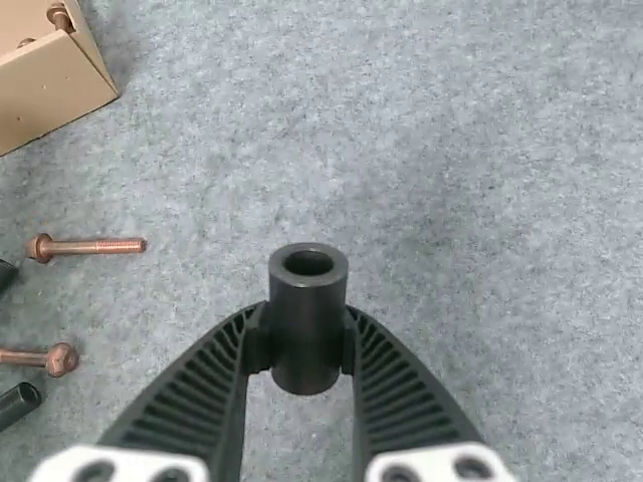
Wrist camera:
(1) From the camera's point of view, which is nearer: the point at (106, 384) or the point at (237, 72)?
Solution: point at (106, 384)
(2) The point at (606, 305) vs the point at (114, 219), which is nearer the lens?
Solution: point at (606, 305)
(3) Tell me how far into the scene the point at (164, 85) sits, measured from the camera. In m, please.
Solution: 0.359
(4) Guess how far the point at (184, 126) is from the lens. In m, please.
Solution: 0.344
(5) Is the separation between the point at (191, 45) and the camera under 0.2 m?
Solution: No.
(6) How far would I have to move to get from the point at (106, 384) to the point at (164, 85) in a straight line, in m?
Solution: 0.225
